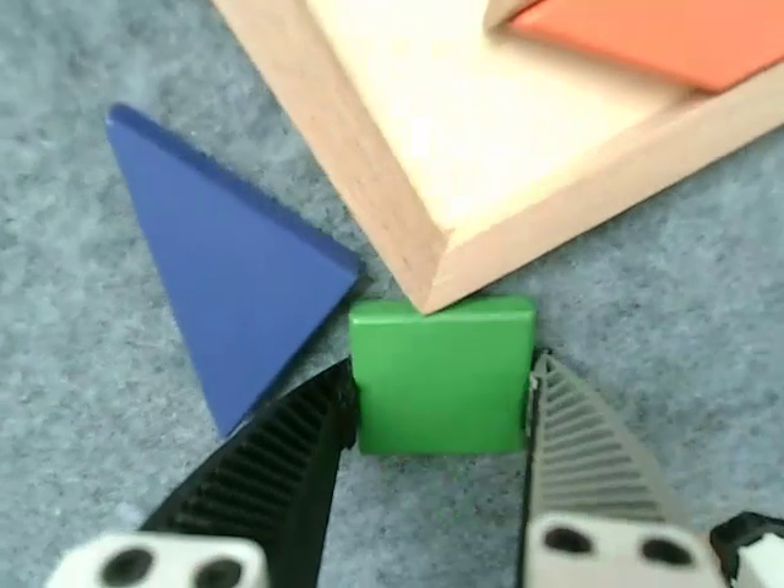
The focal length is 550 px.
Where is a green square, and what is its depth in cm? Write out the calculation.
Location: (441, 374)
Edges: (353, 375), (528, 375)
Size in the image = 528 − 353 = 175 px
Physical size ≈ 3.4 cm
Distance from the camera = focal length × physical size / size in the image = 550 × 3.4 / 175 = 10.7 cm
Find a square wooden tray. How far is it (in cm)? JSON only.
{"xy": [368, 184], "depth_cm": 9.1}
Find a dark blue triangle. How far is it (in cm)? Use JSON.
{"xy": [233, 282], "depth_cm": 9.5}
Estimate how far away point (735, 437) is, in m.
0.132
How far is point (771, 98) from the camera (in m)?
0.087
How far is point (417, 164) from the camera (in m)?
0.093
